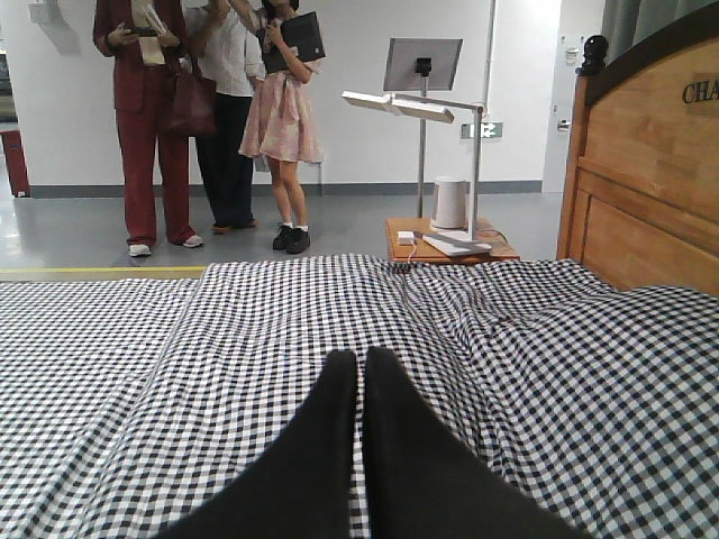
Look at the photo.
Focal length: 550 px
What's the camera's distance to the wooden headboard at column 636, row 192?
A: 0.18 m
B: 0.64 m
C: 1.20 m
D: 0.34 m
C
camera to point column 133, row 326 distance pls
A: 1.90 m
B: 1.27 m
B
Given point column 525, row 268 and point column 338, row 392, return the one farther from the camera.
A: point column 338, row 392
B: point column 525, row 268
B
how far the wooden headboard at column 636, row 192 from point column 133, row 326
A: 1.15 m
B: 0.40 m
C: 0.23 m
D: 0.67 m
A
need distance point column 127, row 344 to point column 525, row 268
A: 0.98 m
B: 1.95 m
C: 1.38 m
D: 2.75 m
A
